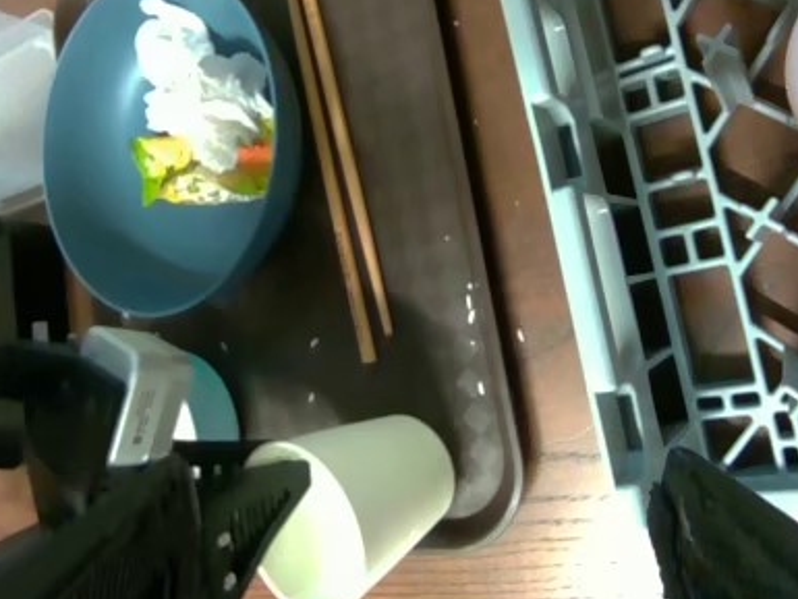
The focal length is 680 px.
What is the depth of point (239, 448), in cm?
31.4
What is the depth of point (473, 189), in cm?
33.7
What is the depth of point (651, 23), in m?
0.287
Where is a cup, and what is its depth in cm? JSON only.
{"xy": [376, 498], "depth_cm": 27.9}
